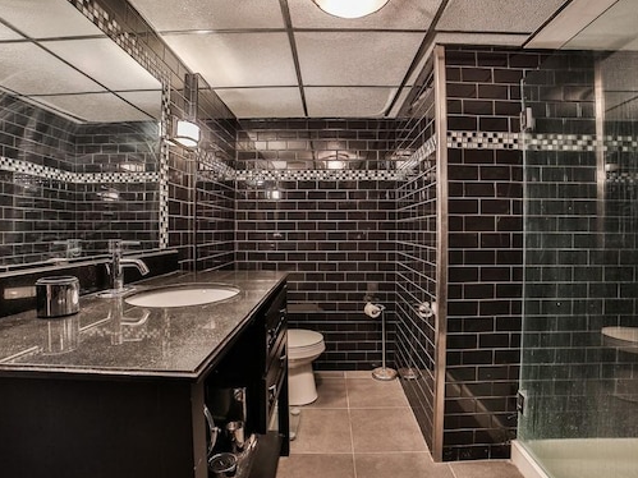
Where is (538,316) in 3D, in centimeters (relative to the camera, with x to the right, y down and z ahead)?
(114, 40, 179)

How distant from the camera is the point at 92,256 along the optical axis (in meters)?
1.41

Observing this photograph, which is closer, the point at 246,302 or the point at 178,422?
the point at 178,422

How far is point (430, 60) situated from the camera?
76.0 inches

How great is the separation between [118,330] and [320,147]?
2373 mm

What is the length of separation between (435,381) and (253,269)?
170 cm

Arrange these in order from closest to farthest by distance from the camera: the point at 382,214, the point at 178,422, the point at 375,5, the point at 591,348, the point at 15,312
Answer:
the point at 178,422 → the point at 15,312 → the point at 375,5 → the point at 591,348 → the point at 382,214

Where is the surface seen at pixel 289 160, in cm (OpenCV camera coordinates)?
(-25, -68, 296)

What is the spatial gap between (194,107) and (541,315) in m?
2.29

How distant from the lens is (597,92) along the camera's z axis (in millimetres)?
1448

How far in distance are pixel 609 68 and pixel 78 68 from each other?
6.94 feet

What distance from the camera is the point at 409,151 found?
246cm

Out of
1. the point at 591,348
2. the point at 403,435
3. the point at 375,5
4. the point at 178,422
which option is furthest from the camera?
the point at 403,435

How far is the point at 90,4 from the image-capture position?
128 cm

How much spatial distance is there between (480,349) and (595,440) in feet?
1.83

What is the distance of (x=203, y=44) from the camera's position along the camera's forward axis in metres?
1.80

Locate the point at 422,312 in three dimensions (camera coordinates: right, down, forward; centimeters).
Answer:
(63, 44, 210)

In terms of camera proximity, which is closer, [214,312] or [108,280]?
[214,312]

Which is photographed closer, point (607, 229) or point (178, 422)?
point (178, 422)

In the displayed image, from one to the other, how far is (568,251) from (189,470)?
70.0 inches

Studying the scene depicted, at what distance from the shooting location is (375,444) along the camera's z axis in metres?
2.00

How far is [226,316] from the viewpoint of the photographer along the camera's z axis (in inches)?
40.6

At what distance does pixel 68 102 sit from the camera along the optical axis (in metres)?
1.27
